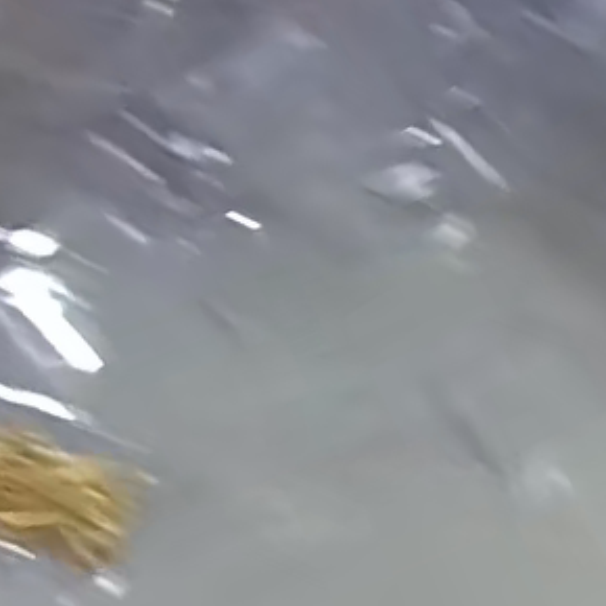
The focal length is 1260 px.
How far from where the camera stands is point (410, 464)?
0.533 meters

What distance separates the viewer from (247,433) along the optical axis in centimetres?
53.3

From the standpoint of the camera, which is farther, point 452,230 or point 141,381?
point 452,230

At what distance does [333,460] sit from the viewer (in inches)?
20.89

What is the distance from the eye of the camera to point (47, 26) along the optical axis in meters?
0.631

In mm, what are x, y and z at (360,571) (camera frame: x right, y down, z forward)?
(23, 106, 496)

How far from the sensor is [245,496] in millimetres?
511

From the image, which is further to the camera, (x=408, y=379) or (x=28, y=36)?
(x=28, y=36)

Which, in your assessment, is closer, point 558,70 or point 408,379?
point 408,379

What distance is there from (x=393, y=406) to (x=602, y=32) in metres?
0.242

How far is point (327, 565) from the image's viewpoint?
49.5 cm

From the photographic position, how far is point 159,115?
622 millimetres

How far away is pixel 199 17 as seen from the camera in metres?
0.639

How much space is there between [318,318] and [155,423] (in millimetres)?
96

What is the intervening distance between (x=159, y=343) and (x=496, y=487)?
0.530 feet

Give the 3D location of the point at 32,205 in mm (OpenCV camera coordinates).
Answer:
(-131, -47, 606)

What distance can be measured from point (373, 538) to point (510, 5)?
11.74 inches

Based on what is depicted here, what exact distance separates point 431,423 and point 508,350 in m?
0.061

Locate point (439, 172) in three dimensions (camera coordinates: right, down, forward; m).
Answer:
(0.069, -0.066, 0.647)

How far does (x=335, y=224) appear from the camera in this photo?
62.1 centimetres

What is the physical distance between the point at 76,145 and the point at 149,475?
0.617ft
